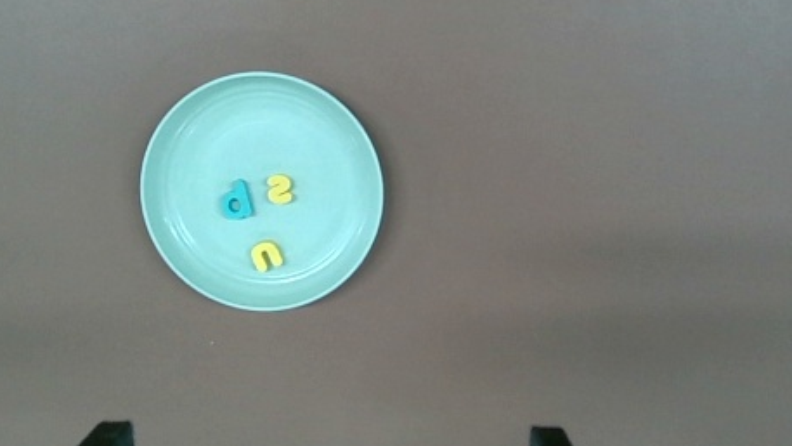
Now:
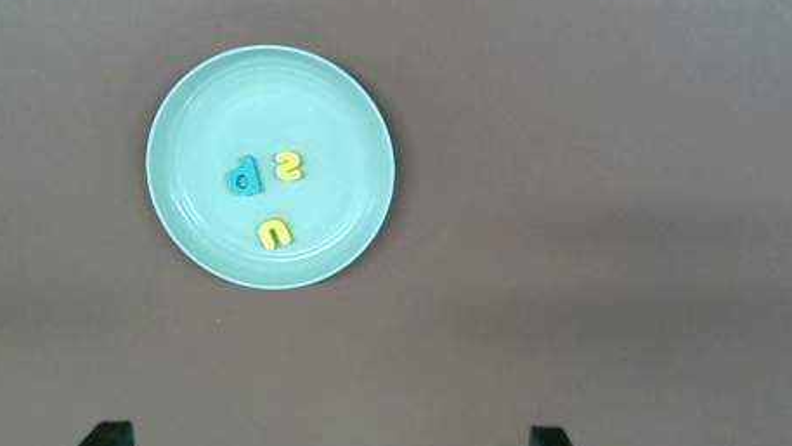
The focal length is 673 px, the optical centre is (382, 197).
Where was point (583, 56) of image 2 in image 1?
[565, 79]
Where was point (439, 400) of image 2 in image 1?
[431, 420]
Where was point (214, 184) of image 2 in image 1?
[207, 208]
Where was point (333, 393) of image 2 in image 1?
[326, 414]
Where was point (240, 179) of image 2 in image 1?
[232, 203]
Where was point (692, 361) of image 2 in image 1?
[682, 378]
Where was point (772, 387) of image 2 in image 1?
[763, 404]
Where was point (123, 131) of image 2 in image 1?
[118, 157]
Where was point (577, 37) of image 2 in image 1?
[560, 60]
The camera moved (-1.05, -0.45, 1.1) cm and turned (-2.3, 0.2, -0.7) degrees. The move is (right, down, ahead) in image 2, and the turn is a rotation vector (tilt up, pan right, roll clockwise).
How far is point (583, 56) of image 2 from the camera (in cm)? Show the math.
In image 1: (565, 79)
Lens distortion: small
With the camera's turn undone = (565, 79) rotated by (2.3, -0.2, 0.7) degrees = (566, 53)
Shift in x = 566 − 583 = -17 px
Pixels from centre = 566 − 382 = 184 px
Depth = (focal length × move right − pixels from centre × move ahead) ÷ shift = (673 × (-1.05) − 184 × 1.1) ÷ (-17) = (-706.65 − 202.4) ÷ (-17) = -909.05 ÷ (-17) = 53.5 cm
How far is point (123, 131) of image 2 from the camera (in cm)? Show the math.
In image 1: (118, 157)
Lens distortion: small
With the camera's turn undone = (118, 157) rotated by (2.3, -0.2, 0.7) degrees = (115, 126)
Shift in x = 115 − 123 = -8 px, too small to triangulate
Depth by eye ≈ 55.5 cm
